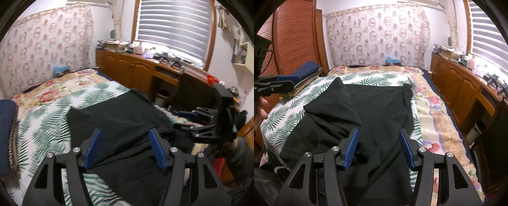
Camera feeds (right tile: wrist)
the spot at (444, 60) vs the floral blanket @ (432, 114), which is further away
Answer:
The spot at (444, 60)
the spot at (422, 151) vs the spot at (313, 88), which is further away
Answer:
The spot at (313, 88)
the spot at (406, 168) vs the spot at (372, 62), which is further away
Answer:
The spot at (372, 62)
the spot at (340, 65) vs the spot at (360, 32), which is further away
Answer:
The spot at (340, 65)
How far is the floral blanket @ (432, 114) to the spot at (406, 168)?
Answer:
0.565 metres
